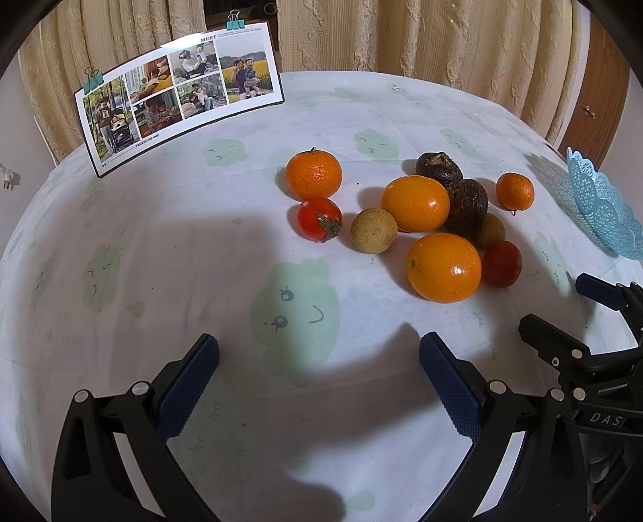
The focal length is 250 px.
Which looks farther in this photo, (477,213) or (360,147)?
(360,147)

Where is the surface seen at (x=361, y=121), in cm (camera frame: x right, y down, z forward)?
(5.1, -17.2, 26.0)

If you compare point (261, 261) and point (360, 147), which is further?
point (360, 147)

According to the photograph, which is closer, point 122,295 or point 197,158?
point 122,295

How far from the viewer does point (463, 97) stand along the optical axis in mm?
384

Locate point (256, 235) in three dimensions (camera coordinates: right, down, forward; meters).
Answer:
(-0.040, -0.019, 0.154)

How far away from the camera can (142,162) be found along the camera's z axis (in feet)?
0.759

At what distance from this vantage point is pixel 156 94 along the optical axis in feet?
0.698

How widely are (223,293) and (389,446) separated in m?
0.115

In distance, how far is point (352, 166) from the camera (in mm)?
200

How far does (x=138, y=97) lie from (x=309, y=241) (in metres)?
0.314

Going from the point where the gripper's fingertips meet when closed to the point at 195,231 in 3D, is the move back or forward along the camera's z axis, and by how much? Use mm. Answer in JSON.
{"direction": "forward", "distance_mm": 27}

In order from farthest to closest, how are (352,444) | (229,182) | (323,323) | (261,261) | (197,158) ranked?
(197,158) > (229,182) > (261,261) > (323,323) > (352,444)

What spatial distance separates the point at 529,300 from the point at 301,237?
164 mm

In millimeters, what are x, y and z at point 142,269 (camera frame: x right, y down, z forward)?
(-122, 3, 139)

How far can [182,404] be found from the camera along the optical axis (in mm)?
68

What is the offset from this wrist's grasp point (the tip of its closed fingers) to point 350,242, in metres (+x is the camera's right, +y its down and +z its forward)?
(0.019, -0.048, 0.019)

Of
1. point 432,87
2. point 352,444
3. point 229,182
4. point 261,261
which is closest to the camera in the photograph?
point 352,444

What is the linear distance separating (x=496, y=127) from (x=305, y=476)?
20.70 inches

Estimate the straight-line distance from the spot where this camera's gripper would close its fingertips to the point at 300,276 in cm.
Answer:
3.0

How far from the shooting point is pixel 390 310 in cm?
12.5

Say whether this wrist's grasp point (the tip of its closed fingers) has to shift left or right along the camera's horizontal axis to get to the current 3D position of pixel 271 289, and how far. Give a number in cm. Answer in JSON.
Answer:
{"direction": "left", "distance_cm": 2.5}

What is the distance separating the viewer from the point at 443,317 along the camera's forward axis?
0.122 metres

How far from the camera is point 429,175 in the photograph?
0.177 metres

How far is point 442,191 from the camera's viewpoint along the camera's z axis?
0.136 metres

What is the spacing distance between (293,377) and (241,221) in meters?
0.108

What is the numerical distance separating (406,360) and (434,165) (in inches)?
5.99
